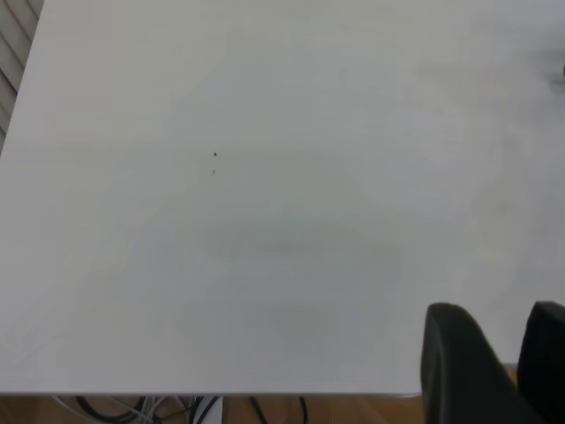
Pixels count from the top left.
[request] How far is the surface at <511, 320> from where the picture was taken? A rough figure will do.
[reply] 476mm
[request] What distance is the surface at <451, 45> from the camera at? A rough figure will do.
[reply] 619mm
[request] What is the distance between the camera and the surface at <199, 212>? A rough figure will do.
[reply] 527mm
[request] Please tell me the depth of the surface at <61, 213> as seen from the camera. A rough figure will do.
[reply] 528mm
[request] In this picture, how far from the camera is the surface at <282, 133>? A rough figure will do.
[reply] 567mm
